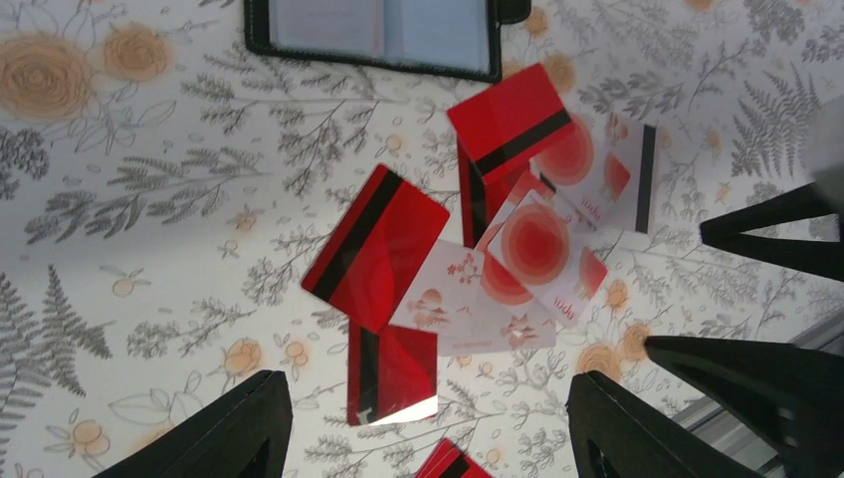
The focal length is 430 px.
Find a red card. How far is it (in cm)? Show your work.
Pixel: (370, 259)
Endpoints: (339, 309), (418, 189)
Span in the image = √((418 − 339)² + (309 − 189)²) = 144 px
True span ≈ 8.4 cm
Distance from the camera = focal length × true span ÷ span in the image = 430 × 8.4 ÷ 144 = 25.1 cm
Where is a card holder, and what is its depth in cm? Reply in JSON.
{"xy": [408, 52], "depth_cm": 25.2}
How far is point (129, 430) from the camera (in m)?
0.20
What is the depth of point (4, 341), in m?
0.19
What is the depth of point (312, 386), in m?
0.23
